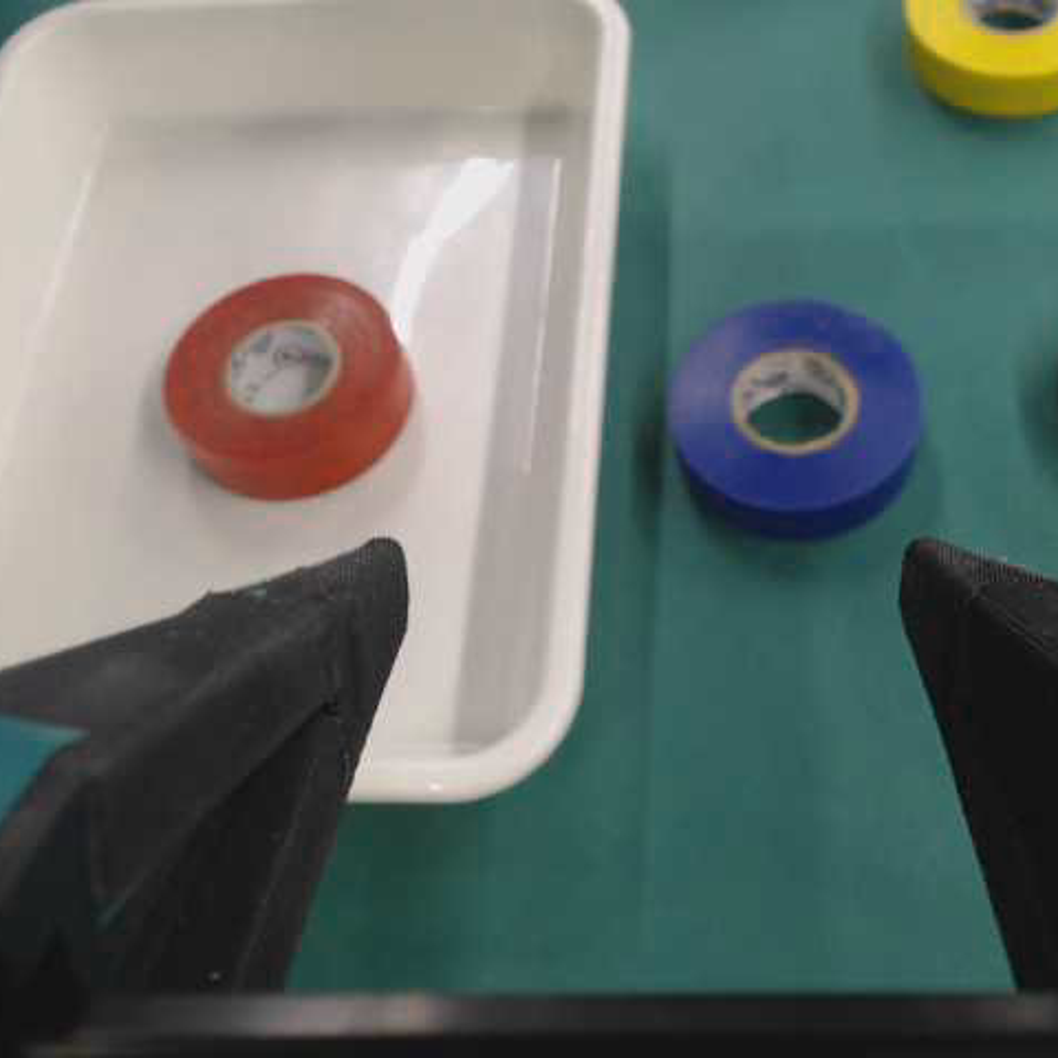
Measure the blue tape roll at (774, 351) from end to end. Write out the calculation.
Actual size ~ 7.4 cm
Opposite edges: (668, 419), (922, 419)
Apparent size = 922 - 668 = 254 px
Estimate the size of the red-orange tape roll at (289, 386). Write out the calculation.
Actual size ~ 7.1 cm
Opposite edges: (184, 440), (395, 335)
Apparent size = sqrt((395 - 184)**2 + (440 - 335)**2) = 236 px
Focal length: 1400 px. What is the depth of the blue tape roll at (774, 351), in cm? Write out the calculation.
Depth = focal length * actual size / apparent size = 1400 * 7.4 / 254 = 40.8 cm
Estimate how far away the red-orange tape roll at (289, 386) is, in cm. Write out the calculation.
Depth = focal length * actual size / apparent size = 1400 * 7.1 / 236 = 42.1 cm
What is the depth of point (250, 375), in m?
0.445
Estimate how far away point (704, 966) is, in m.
0.353
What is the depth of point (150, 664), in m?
0.116
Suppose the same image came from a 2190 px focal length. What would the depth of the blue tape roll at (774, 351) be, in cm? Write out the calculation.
Depth = focal length * actual size / apparent size = 2190 * 7.4 / 254 = 63.8 cm
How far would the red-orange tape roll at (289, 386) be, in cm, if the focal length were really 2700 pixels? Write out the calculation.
Depth = focal length * actual size / apparent size = 2700 * 7.1 / 236 = 81.2 cm
